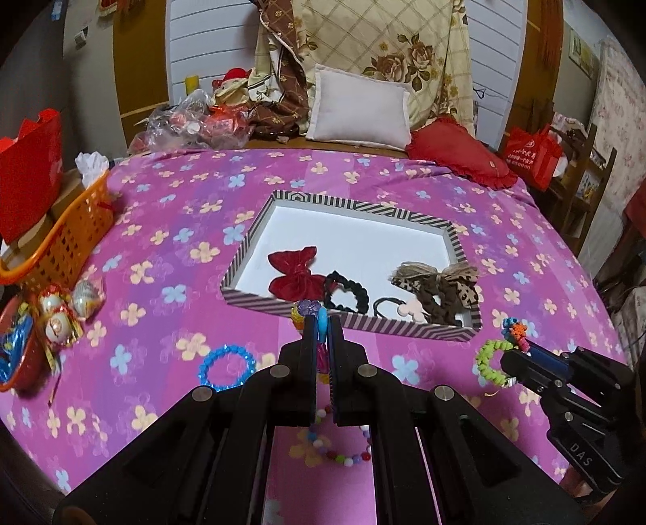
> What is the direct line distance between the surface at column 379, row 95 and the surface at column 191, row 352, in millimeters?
about 1047 millimeters
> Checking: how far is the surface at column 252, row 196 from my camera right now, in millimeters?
about 483 millimeters
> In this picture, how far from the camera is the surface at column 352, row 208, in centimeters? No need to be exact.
about 43 centimeters
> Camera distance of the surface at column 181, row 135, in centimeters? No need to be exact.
about 72 centimeters
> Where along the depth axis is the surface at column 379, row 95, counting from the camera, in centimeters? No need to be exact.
about 82 centimeters
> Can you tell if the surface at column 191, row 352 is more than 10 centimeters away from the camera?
yes
